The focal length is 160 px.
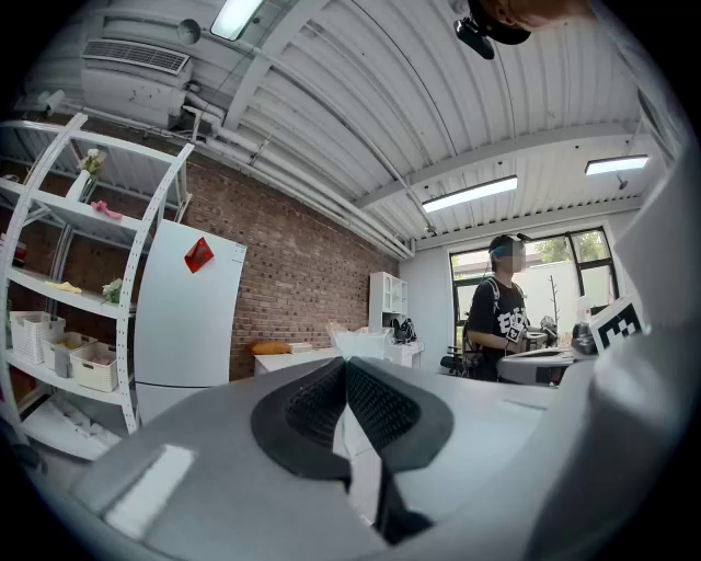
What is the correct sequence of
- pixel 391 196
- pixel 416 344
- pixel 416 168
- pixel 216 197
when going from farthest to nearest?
pixel 416 344 > pixel 391 196 > pixel 416 168 > pixel 216 197

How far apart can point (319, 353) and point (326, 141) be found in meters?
2.301

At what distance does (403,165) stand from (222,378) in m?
2.618

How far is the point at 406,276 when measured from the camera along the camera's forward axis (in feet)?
12.135

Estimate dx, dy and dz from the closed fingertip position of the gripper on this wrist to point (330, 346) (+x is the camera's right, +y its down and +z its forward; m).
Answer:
(-0.220, 0.851, 1.955)

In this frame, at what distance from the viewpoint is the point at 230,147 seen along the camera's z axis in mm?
1104

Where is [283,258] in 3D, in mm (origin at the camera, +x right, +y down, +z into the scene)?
(-693, -218, 1737)

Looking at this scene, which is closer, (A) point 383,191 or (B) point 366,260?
(A) point 383,191

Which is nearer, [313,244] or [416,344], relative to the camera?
[313,244]

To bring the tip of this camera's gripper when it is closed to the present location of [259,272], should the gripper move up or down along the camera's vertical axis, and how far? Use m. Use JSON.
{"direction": "up", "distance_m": 0.109}

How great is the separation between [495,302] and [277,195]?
2239 mm

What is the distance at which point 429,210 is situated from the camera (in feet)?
6.383

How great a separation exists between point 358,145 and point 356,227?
3.938 ft

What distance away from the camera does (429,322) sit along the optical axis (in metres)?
3.144

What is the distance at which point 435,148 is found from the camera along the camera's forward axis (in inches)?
56.94

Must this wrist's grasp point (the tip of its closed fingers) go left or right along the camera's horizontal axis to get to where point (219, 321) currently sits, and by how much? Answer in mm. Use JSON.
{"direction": "left", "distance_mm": 690}

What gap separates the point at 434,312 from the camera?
3.145 metres

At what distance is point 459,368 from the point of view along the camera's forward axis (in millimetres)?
2142

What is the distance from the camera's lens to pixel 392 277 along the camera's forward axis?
2898 mm

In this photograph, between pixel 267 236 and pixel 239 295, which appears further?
pixel 267 236

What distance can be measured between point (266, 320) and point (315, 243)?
3.666 feet

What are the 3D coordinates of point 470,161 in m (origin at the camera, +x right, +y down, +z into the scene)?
(1.365, -1.283, 1.339)

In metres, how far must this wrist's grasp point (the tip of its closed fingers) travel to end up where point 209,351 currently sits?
0.979

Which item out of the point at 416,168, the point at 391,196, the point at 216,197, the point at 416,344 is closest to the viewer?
the point at 216,197

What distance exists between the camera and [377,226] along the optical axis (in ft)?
8.085

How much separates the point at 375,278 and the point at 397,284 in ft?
1.748

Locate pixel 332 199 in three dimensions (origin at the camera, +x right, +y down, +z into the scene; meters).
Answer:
(-0.185, -1.030, 2.055)
